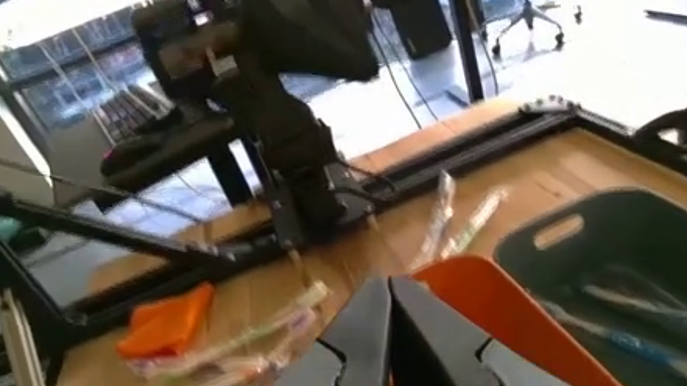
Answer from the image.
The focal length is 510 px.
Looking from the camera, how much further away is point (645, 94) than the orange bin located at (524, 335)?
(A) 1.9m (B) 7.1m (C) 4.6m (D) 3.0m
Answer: (A) 1.9m
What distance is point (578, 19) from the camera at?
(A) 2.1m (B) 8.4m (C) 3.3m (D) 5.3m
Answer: (C) 3.3m
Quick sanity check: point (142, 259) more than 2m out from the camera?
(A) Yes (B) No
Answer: (B) No
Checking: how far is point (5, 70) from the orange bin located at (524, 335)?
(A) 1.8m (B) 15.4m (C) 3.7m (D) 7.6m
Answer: (C) 3.7m
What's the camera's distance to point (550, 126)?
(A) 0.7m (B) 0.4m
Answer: (A) 0.7m
